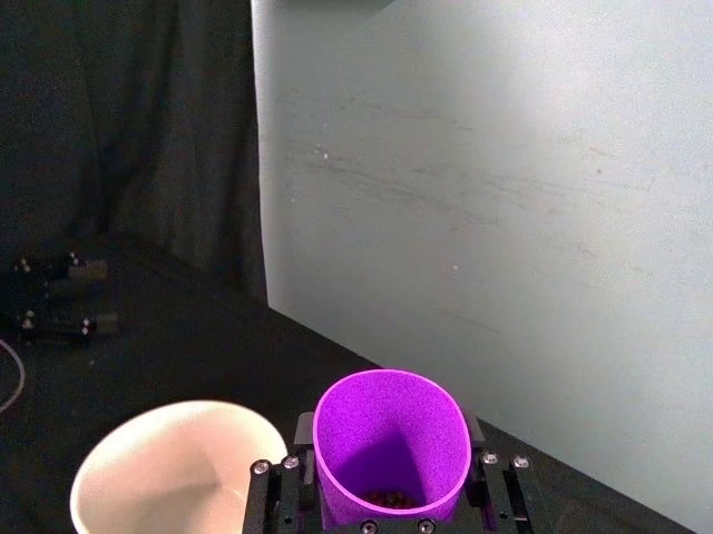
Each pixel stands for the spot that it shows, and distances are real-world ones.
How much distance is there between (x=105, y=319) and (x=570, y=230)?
1.996ft

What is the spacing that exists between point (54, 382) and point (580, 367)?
71.2 centimetres

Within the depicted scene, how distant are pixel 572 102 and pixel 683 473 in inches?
22.12

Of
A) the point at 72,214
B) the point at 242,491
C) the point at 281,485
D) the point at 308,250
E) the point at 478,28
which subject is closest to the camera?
the point at 281,485

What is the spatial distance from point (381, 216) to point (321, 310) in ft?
0.959

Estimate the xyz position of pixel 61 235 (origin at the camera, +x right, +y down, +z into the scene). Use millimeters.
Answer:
(-555, -61, 821)

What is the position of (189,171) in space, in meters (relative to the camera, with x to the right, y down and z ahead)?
(-0.346, -0.200, 0.912)

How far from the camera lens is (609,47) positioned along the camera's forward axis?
561 mm

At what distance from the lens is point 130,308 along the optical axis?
0.613m

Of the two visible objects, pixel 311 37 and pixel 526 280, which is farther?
pixel 311 37

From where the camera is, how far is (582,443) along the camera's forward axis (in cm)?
71.8

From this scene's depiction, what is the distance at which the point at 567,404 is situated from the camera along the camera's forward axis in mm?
715

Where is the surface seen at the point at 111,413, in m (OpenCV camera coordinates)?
(-0.244, 0.146, 0.436)

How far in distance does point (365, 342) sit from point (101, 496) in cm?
69.6

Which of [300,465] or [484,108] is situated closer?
[300,465]

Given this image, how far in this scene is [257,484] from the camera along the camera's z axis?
0.129 m

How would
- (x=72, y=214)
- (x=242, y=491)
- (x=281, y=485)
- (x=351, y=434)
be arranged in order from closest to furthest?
1. (x=281, y=485)
2. (x=351, y=434)
3. (x=242, y=491)
4. (x=72, y=214)

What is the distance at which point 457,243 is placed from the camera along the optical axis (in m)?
0.760

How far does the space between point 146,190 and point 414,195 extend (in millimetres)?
548

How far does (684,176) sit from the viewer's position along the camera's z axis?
21.53 inches

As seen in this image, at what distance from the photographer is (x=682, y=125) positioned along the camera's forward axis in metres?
0.536

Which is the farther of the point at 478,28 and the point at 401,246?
the point at 401,246

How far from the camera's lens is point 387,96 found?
2.533ft
